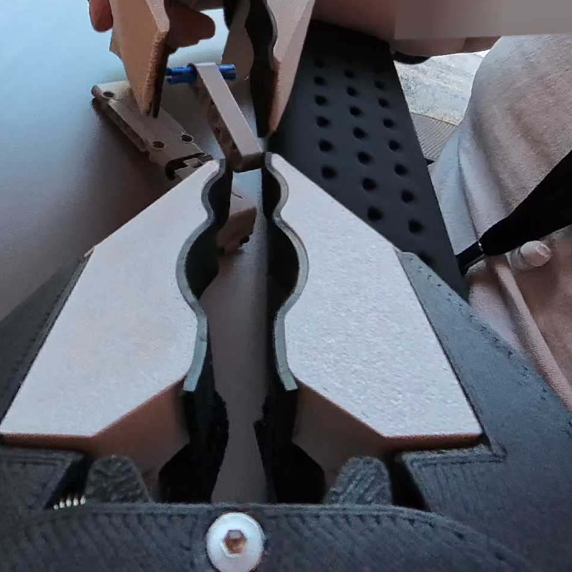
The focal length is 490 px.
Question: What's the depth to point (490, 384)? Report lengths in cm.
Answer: That's 7.6 cm.

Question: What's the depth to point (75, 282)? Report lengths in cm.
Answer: That's 8.8 cm.

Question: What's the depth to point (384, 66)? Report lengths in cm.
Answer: That's 34.4 cm.

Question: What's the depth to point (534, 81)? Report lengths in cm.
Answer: That's 25.3 cm.

